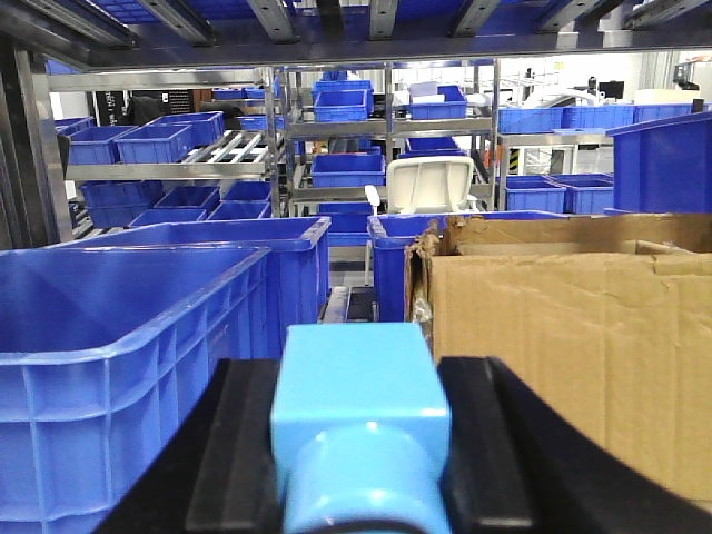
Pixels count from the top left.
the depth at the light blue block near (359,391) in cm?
9.4 cm

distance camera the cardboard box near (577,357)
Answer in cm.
35.1 cm

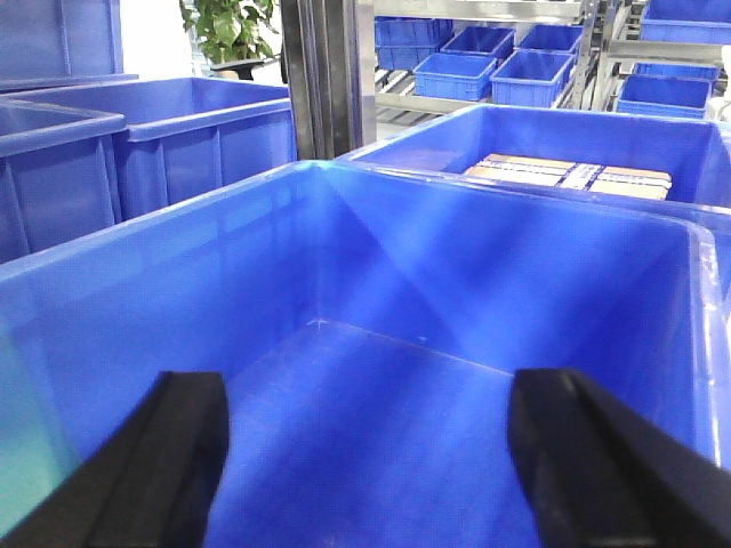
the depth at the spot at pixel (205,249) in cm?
39.5 cm

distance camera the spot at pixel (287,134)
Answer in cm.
88.7 cm

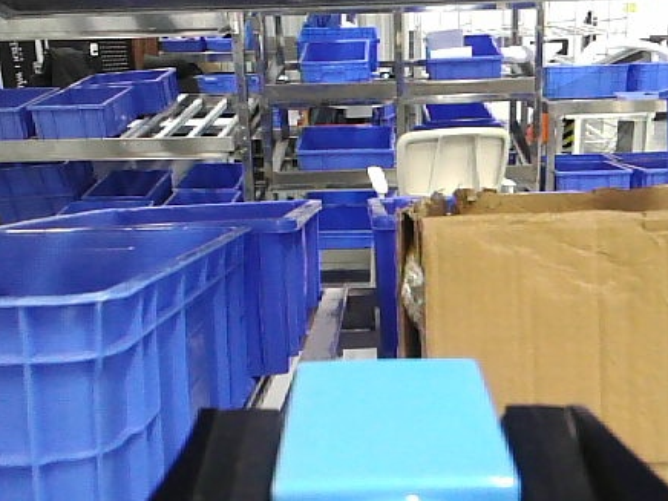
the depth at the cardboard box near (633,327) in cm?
41.9 cm

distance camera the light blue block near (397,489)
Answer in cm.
8.8 cm

